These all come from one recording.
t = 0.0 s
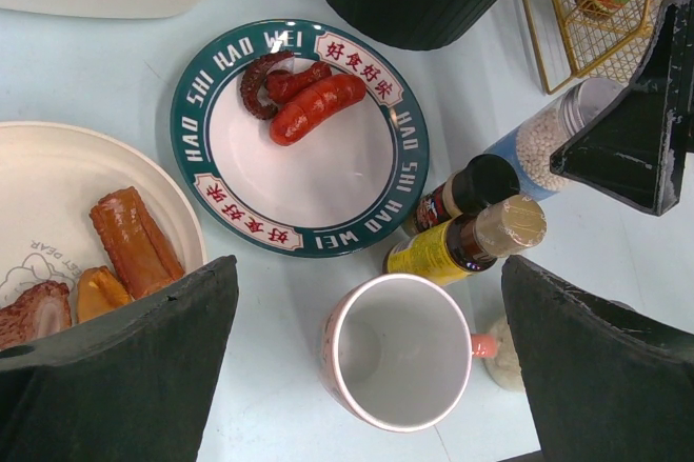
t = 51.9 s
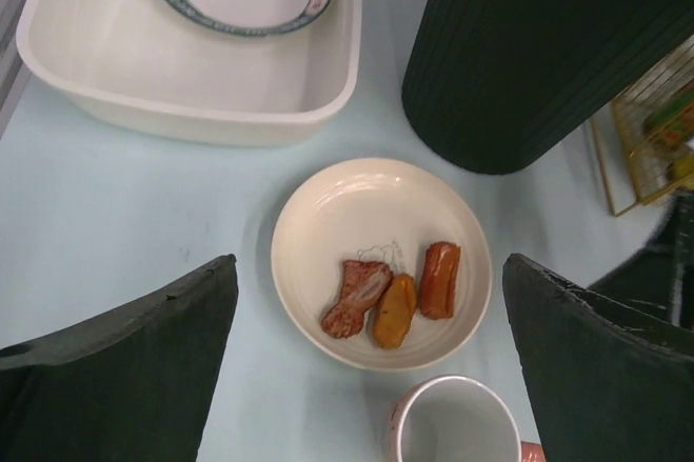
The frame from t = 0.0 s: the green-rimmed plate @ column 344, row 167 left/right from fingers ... 0.022 m to the left
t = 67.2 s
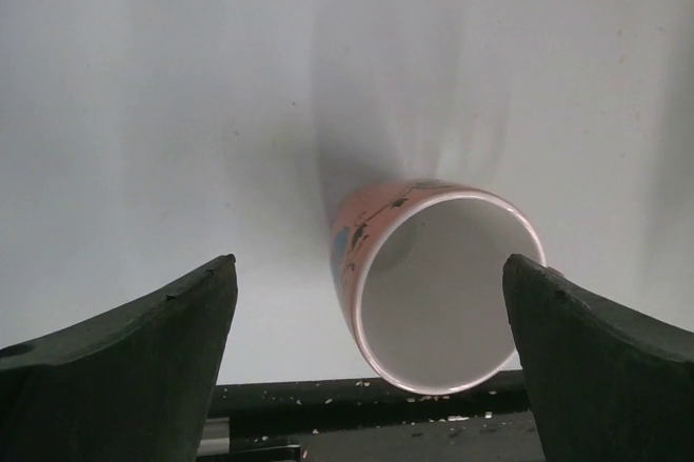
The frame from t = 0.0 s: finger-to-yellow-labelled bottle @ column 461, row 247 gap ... 0.124 m
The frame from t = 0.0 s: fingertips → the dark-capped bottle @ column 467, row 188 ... 0.155 m
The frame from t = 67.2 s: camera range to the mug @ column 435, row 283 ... 0.234 m
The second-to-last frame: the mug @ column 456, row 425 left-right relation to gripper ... Right
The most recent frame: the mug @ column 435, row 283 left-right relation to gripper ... Right
